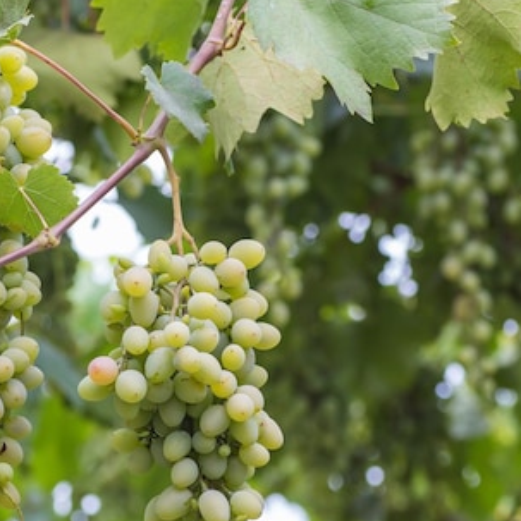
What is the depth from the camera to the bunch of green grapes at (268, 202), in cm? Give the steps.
Edges: (306, 125), (280, 327)
True size across the line of sight ≈ 16.4 cm
Size in the image = √((306 - 280)² + (327 - 125)²) = 204 px
Focal length ≈ 3240 px
Depth = focal length × true size / size in the image = 3240 × 16.4 / 204 = 260.5 cm
